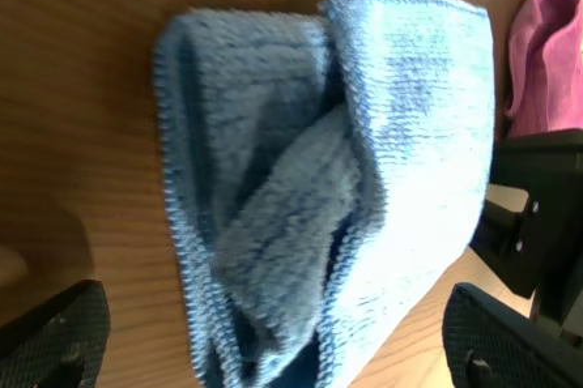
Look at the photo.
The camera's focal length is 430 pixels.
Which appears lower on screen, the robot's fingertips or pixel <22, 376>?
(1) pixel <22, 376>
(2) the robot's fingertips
(1) pixel <22, 376>
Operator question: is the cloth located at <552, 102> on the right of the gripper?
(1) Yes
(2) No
(1) Yes
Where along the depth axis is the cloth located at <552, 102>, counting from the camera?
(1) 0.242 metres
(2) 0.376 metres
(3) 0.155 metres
(2) 0.376 metres
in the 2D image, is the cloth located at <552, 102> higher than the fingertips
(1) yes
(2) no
(1) yes
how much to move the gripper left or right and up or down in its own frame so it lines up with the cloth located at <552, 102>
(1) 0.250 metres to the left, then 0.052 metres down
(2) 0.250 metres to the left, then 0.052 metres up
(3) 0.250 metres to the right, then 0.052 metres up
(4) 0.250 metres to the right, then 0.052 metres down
(4) 0.250 metres to the right, then 0.052 metres down
